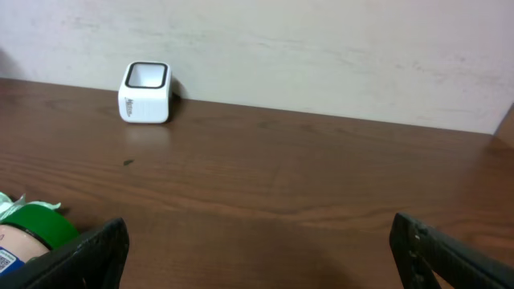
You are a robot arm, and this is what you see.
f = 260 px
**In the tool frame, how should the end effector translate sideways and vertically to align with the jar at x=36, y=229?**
17.5 centimetres to the left / 7.7 centimetres down

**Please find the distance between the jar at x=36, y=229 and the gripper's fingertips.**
20.9 centimetres

